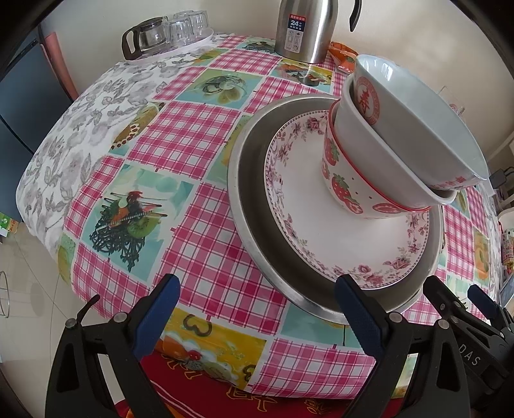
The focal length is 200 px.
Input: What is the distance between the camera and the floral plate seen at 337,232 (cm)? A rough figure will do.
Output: Around 16 centimeters
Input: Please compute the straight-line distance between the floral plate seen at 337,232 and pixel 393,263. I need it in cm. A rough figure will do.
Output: Around 6 centimeters
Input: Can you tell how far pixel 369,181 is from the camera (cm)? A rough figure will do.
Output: Around 11 centimeters
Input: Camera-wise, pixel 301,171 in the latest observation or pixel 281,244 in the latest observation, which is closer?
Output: Pixel 281,244 in the latest observation
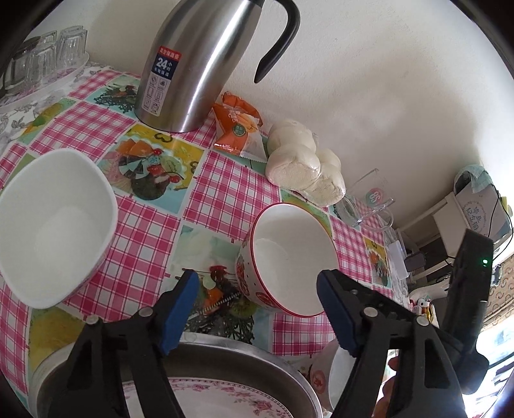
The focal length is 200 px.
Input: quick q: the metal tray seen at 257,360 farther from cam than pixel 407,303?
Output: No
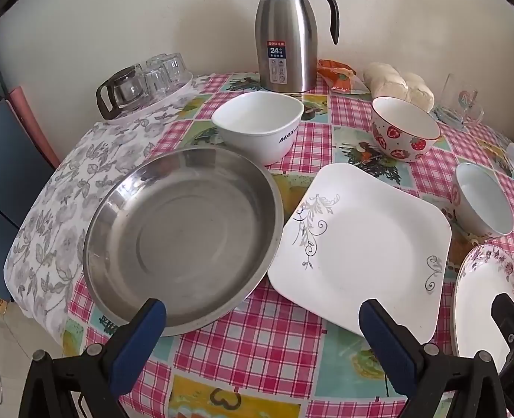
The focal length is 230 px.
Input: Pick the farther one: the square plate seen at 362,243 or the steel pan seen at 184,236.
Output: The steel pan
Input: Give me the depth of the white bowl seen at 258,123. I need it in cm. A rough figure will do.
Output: Around 34 centimeters
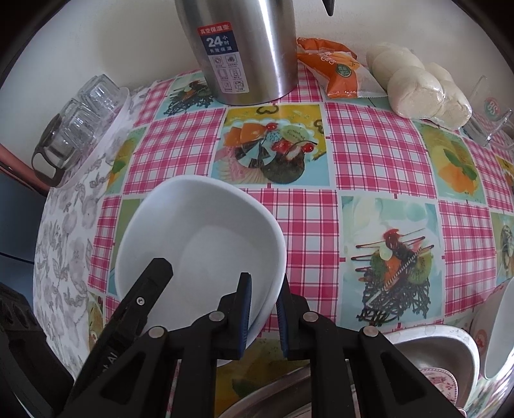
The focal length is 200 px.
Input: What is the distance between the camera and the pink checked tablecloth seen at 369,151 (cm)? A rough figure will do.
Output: Around 17 centimeters
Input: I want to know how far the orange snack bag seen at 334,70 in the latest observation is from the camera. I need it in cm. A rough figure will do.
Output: Around 17 centimeters
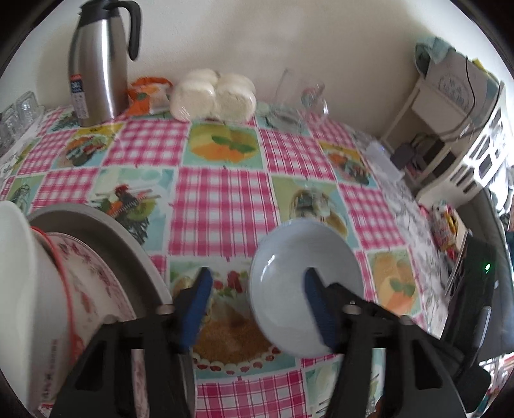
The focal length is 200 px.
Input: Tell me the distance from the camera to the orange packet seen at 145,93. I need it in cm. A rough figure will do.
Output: Around 26 centimeters
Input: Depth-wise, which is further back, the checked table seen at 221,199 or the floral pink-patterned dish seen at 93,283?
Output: The checked table
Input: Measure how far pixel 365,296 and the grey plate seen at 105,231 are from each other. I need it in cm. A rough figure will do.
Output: Around 28 centimeters
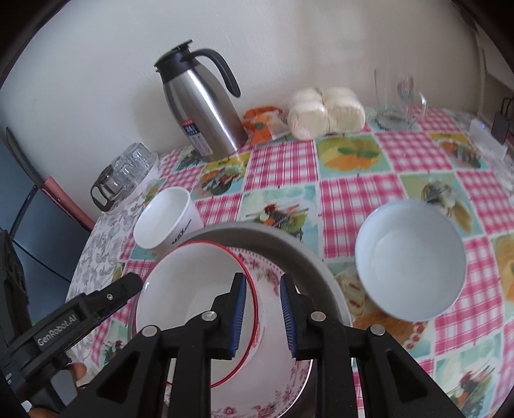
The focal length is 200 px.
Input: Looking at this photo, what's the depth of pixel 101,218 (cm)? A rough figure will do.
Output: Around 54 centimeters
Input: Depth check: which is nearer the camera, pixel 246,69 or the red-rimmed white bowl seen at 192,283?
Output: The red-rimmed white bowl seen at 192,283
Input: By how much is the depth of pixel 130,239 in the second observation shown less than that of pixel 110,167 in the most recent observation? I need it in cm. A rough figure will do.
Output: 32 centimeters
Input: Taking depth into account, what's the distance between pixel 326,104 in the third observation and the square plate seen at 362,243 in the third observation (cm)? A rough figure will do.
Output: Around 30 centimeters
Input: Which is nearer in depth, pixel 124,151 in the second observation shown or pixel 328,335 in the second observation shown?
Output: Pixel 124,151 in the second observation shown
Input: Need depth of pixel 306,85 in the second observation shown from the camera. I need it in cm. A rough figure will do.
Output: Around 32 centimeters
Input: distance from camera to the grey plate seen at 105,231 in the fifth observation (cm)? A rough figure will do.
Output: Around 12 centimeters
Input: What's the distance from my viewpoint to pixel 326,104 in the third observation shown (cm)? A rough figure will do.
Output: Around 39 centimeters
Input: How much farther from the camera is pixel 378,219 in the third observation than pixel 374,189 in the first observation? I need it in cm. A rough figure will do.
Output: 12 centimeters
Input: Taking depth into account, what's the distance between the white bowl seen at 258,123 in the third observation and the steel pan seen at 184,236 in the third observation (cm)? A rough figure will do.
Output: Around 21 centimeters
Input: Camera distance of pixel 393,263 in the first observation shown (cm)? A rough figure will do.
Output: Around 15 centimeters
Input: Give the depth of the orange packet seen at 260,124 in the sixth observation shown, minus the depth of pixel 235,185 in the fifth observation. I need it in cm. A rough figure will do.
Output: 11 centimeters
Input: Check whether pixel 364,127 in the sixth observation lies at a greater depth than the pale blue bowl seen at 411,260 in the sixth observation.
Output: Yes
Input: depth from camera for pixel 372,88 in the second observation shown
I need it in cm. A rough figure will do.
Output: Around 29 centimeters
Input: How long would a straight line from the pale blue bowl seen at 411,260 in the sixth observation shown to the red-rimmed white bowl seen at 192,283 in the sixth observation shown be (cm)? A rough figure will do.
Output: Around 21 centimeters
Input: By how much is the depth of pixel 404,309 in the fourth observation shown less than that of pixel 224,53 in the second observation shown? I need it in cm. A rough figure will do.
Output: 4 centimeters
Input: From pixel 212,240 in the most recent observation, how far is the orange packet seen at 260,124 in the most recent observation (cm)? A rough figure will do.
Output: Around 28 centimeters
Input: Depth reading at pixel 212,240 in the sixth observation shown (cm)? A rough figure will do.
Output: Around 21 centimeters
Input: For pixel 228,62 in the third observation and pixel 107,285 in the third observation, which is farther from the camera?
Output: Pixel 228,62 in the third observation
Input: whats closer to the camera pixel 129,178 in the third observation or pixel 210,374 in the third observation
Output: Pixel 210,374 in the third observation
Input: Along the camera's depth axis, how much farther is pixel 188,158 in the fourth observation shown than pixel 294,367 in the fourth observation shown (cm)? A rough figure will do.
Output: Around 7 centimeters
